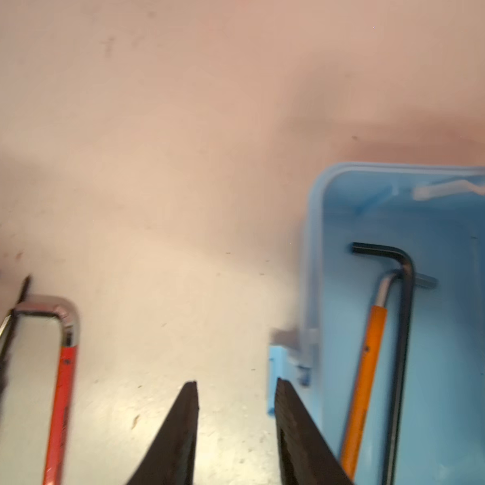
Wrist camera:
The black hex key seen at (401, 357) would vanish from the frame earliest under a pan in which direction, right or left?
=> left
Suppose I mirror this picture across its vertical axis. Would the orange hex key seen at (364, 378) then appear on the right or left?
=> left
